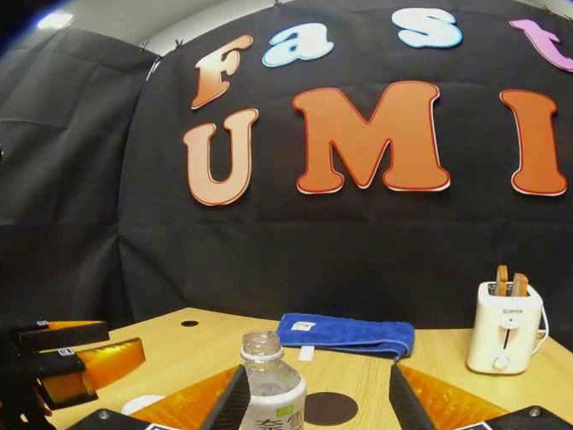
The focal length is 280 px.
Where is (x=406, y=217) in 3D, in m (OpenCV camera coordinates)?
(0.244, 0.002, 0.516)

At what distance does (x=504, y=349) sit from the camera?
26.1 cm

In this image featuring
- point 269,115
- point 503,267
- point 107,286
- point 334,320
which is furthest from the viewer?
point 107,286

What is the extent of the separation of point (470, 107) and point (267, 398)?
65.8cm

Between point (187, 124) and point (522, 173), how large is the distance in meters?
0.949

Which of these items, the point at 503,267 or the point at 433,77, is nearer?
the point at 503,267

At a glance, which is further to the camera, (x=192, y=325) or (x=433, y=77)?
(x=192, y=325)

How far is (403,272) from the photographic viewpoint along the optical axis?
520 millimetres

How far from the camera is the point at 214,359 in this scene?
1.479 ft

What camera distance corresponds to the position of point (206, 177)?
0.763m

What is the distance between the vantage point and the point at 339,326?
530 millimetres

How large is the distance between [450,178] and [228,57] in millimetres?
843

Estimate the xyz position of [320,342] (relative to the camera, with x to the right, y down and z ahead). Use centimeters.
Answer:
(6.5, 29.5, 49.6)

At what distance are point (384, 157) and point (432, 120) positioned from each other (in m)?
0.148

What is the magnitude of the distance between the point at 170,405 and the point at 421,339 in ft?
1.813

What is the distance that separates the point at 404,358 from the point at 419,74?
706 mm

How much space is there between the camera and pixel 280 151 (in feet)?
2.154

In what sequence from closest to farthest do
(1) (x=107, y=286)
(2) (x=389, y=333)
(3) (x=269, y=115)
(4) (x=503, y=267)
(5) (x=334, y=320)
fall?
(4) (x=503, y=267) → (2) (x=389, y=333) → (5) (x=334, y=320) → (3) (x=269, y=115) → (1) (x=107, y=286)

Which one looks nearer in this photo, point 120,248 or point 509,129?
point 509,129

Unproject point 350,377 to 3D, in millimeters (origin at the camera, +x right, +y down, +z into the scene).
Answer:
(101, 302, 364)

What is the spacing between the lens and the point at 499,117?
16.29 inches

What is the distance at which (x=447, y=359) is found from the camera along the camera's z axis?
0.363 m

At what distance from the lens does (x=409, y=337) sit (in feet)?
1.437
